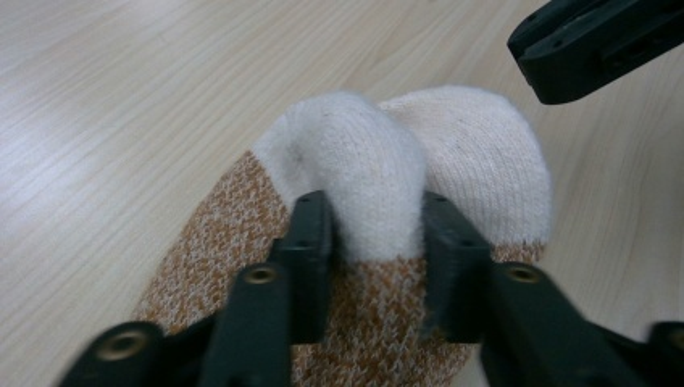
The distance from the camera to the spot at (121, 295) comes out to 16.8cm.
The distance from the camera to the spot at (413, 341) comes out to 9.2cm.
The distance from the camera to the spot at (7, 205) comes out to 19.6cm.
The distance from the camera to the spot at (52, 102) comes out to 23.9cm.
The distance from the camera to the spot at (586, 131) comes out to 21.8cm.
